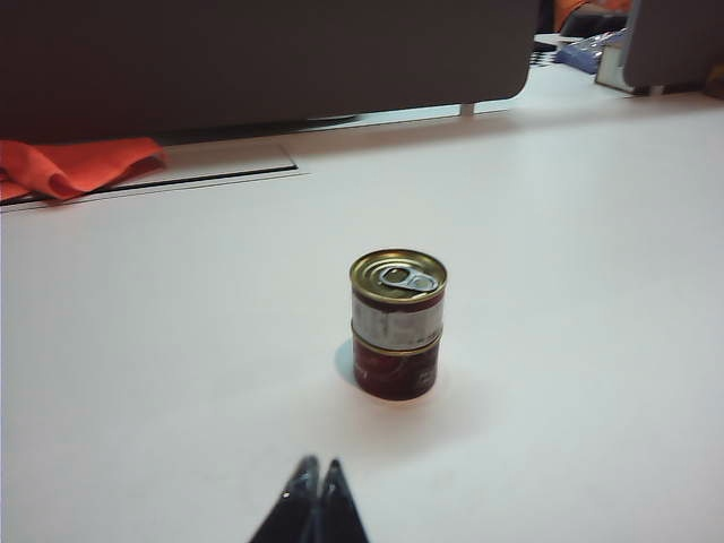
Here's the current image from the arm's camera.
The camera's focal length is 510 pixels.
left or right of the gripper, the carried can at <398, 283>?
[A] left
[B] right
B

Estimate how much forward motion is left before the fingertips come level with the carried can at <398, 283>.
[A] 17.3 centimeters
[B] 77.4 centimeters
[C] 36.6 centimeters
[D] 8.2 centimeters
A

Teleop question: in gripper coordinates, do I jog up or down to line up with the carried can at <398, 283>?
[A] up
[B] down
B

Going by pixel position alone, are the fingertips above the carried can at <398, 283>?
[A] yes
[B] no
B

